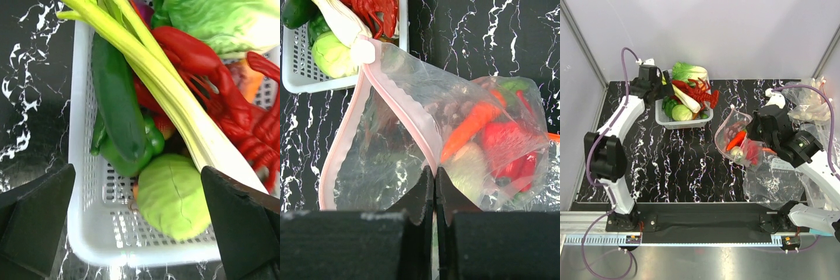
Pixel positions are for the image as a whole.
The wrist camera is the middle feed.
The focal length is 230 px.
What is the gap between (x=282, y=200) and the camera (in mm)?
566

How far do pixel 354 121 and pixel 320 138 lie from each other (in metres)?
0.416

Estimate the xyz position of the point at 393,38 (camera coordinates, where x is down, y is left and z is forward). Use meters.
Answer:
(-0.174, 0.045, 0.396)

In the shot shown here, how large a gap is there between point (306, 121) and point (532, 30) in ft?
1.740

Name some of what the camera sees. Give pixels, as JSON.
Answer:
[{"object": "red pepper", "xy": [505, 145]}]

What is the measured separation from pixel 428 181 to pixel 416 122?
0.124 ft

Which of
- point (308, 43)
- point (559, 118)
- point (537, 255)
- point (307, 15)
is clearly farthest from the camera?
point (308, 43)

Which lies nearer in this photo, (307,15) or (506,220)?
(506,220)

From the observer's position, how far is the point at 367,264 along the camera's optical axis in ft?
0.100

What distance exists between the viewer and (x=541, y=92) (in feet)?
1.257

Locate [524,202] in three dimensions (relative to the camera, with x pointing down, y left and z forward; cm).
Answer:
(10.1, -16.9, 35.7)

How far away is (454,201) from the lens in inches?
3.48

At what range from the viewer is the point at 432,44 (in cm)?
47.3

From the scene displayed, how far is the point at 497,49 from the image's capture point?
0.422 m

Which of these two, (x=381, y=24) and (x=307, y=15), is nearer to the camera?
(x=381, y=24)

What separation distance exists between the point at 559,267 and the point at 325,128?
0.570 metres

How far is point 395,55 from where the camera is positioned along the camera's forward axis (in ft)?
0.593

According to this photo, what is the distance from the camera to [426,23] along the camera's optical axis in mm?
484
